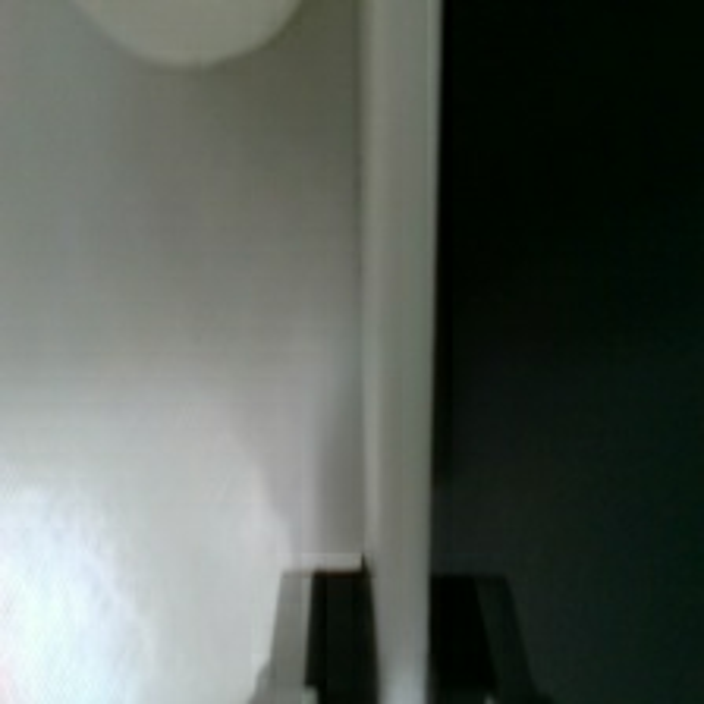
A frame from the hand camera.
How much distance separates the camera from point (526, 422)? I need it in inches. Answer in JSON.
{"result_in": 4.7}
